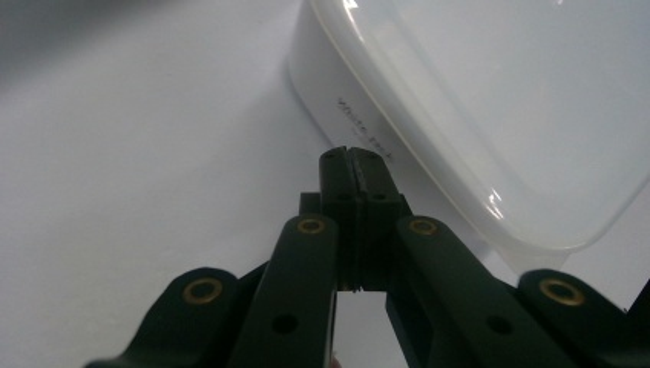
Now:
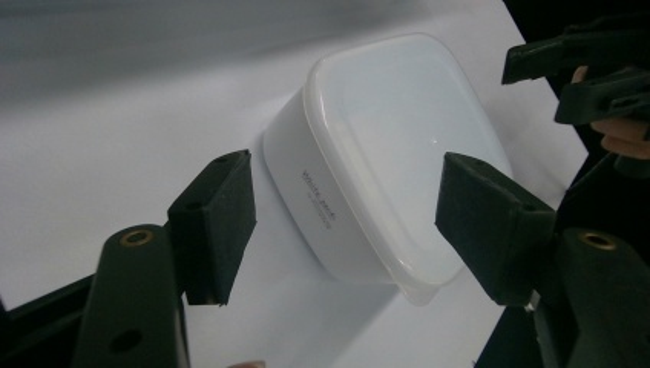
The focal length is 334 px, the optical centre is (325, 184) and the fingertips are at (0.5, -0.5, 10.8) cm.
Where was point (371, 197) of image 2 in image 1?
[439, 126]
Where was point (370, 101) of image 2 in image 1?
out of view
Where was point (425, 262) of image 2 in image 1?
[541, 213]
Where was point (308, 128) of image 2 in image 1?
[331, 43]
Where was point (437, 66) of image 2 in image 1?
out of view
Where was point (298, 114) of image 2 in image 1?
[316, 28]
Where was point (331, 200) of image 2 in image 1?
[381, 135]
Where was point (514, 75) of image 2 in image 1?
out of view
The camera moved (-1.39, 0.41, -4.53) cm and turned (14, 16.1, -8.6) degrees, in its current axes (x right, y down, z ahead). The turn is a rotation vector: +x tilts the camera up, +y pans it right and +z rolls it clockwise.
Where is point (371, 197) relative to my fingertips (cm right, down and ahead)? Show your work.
Same point in image 1: (439, 126)
Lens distortion: small
Without the rotation = (439, 126) rotated by (-14, -16.1, 8.6) degrees = (341, 219)
Disparity in x = 341 − 371 = -30 px
Pixels from centre = 341 − 325 = 16 px
Depth = (focal length × move right − pixels from centre × move ahead) / disparity = (334 × (-1.39) − 16 × (-4.53)) / (-30) = (-464.26 − (-72.48)) / (-30) = -391.78 / (-30) = 13.1 cm
Right of the camera = (x − centre x) × depth / focal length = (371 − 325) × 13.1 / 334 = 1.8 cm
Down from the camera = (y − centre y) × depth / focal length = (197 − 184) × 13.1 / 334 = 0.5 cm
From the fingertips = (right, down, depth) − fingertips = (1.8, 0.5, 13.1) − (0.5, -0.5, 10.8) = (1.3, 1.0, 2.3) cm
Is that point where the fingertips would close? no
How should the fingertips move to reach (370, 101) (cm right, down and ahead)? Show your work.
Same point in image 1: out of view, so can't triangulate
Depth ≈ 14.5 cm
Right of the camera = (x − centre x) × depth / focal length = (370 − 325) × 14.5 / 334 = 2.0 cm
Down from the camera = (y − centre y) × depth / focal length = (101 − 184) × 14.5 / 334 = -3.6 cm
From the fingertips = (right, down, depth) − fingertips = (2.0, -3.6, 14.5) − (0.5, -0.5, 10.8) = (1.5, -3.1, 3.7) cm
Is that point where the fingertips would close? no
